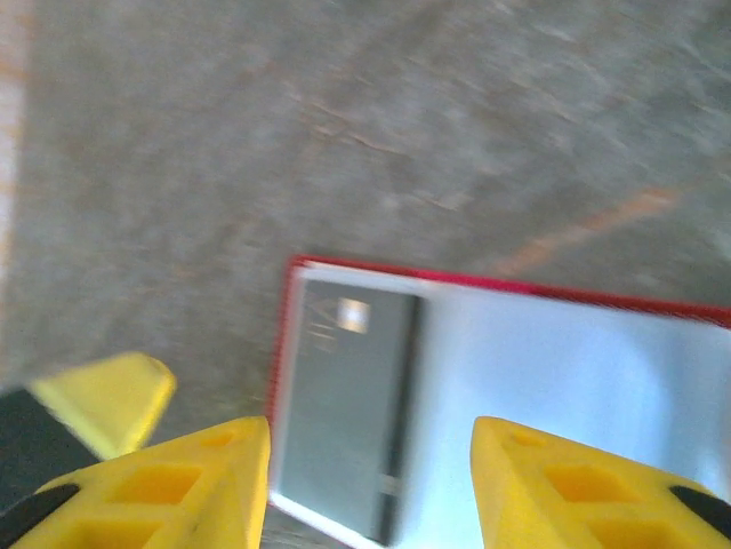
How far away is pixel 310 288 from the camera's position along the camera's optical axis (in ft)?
0.582

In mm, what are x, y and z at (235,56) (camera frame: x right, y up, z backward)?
(-74, 117, -243)

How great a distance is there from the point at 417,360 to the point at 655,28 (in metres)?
0.117

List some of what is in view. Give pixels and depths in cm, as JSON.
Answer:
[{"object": "pale bluish page", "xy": [571, 365], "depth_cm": 11.8}, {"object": "small chip", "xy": [343, 399], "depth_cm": 16.1}]

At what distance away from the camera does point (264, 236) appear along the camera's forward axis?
0.214 meters

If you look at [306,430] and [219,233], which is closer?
[306,430]

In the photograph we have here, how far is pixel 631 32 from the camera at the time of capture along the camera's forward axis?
0.125 metres

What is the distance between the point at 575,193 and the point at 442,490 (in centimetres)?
9.7

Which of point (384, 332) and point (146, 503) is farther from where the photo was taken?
point (384, 332)

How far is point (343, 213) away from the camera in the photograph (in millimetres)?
185

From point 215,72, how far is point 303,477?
219 millimetres

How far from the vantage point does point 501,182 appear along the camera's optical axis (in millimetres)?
144

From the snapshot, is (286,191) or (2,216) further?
(2,216)

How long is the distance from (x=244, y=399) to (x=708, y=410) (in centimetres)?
17.8

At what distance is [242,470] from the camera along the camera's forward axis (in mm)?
76

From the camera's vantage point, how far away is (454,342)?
0.139 m

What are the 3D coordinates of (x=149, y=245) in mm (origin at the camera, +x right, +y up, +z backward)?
(-140, 16, -281)

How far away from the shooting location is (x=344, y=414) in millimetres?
160
